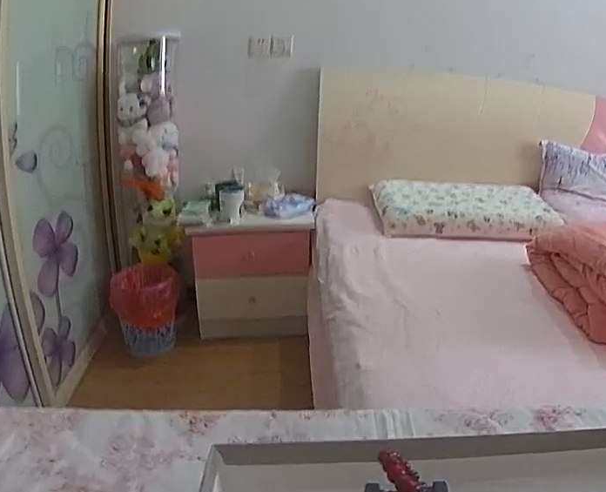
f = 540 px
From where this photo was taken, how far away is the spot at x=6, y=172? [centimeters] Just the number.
131.6
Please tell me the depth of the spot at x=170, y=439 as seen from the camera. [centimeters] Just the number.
33.8
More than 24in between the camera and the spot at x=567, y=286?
yes
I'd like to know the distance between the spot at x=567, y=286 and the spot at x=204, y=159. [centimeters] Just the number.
148.9
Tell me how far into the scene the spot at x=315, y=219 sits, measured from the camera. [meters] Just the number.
1.961
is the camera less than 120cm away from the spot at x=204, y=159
no
